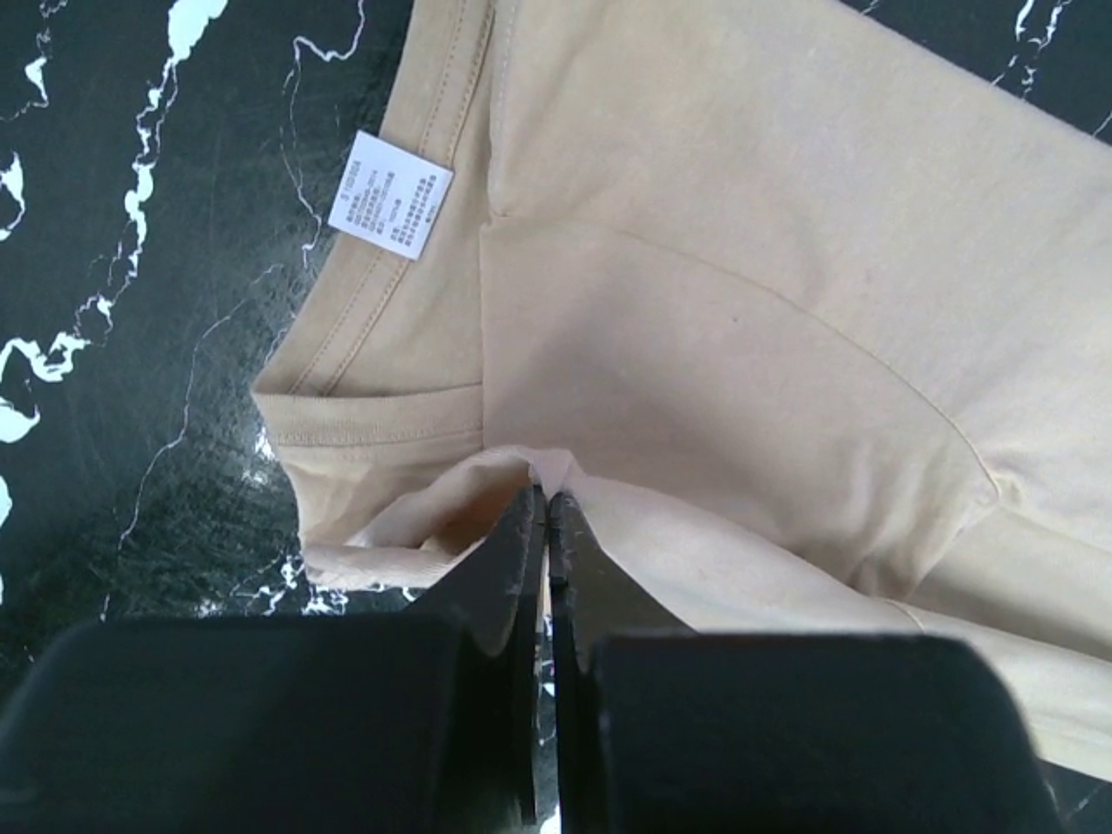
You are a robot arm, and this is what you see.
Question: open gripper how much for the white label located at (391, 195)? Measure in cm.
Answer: 3.1cm

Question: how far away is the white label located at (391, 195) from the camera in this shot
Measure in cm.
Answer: 21.5cm

